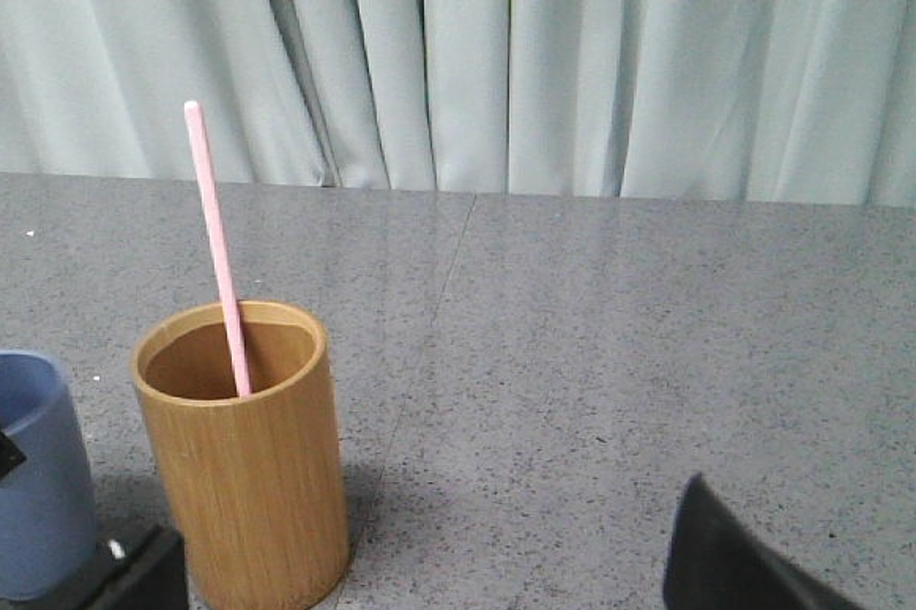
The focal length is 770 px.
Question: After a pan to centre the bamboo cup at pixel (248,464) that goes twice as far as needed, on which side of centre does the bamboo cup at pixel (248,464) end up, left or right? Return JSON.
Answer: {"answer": "right"}

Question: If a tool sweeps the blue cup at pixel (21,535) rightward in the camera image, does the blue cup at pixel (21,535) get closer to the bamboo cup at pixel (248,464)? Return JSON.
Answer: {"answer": "yes"}

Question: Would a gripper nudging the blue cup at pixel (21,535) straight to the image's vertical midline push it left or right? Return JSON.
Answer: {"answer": "right"}

